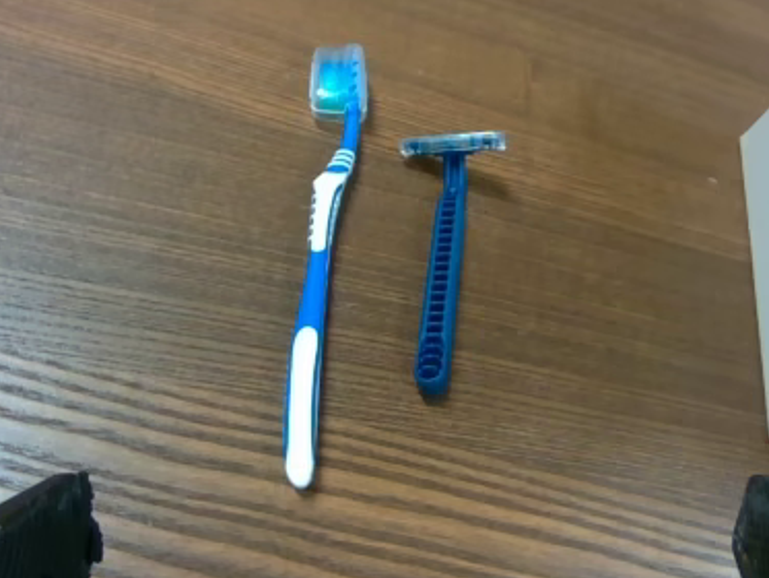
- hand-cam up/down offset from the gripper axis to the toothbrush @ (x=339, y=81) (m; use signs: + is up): 0.020
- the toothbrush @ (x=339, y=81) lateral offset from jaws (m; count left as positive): 0.034
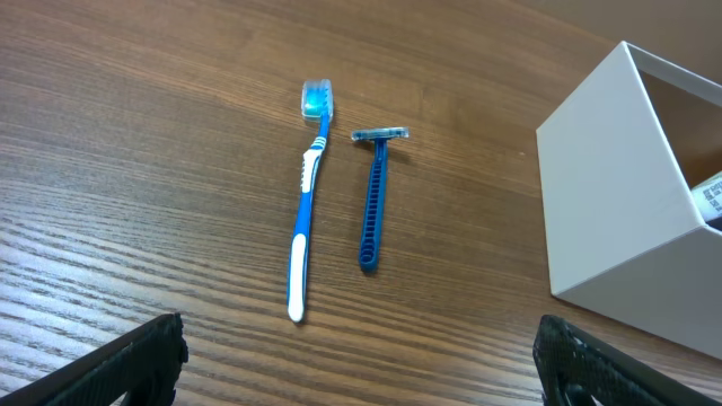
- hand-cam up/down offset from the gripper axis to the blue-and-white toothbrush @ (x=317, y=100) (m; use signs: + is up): 0.020
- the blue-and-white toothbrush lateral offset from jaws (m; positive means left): 0.034
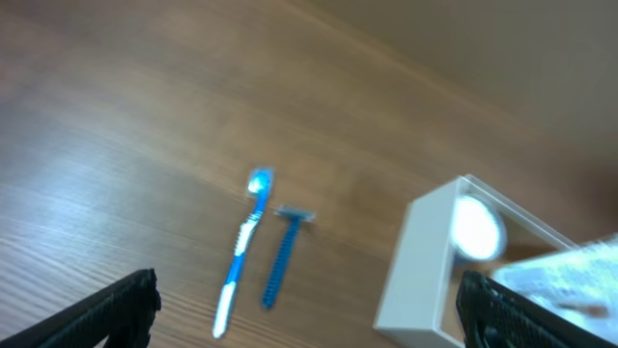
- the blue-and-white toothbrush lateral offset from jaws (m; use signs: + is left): 0.060
